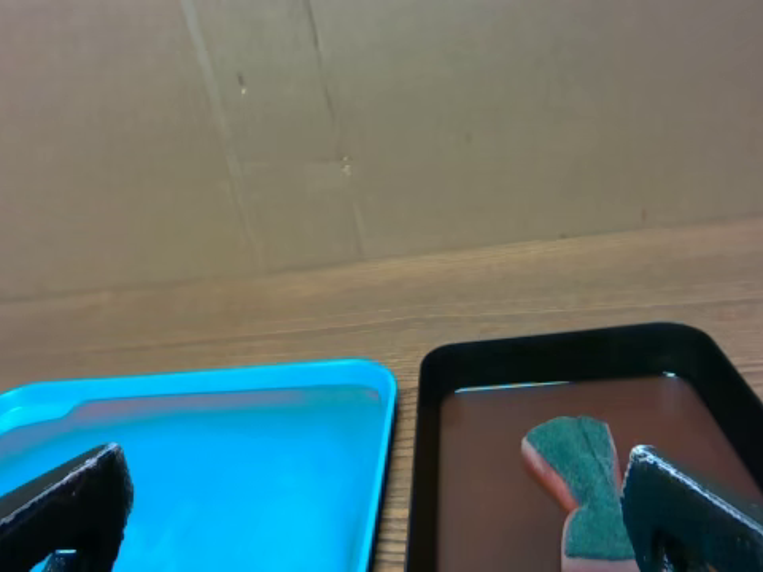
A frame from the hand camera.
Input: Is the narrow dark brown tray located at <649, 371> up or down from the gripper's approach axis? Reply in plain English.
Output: In the gripper's frame, pointing straight at the narrow dark brown tray located at <649, 371> requires the gripper to move down.
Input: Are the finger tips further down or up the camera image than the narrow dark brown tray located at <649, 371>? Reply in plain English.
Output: The finger tips are further down in the camera image.
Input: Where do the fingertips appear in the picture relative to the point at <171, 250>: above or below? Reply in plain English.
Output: The fingertips appear below the point at <171, 250> in the picture.
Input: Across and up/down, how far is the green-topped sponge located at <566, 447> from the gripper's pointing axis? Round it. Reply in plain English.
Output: The in-plane displacement from the gripper axis to the green-topped sponge located at <566, 447> amounts to 11 cm to the right and 13 cm down.
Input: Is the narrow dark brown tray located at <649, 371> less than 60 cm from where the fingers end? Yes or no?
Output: yes
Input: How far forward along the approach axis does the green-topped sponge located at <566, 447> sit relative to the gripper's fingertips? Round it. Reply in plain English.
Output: Moving straight along its axis, the tool tip reaches the level of the green-topped sponge located at <566, 447> after 15 cm.
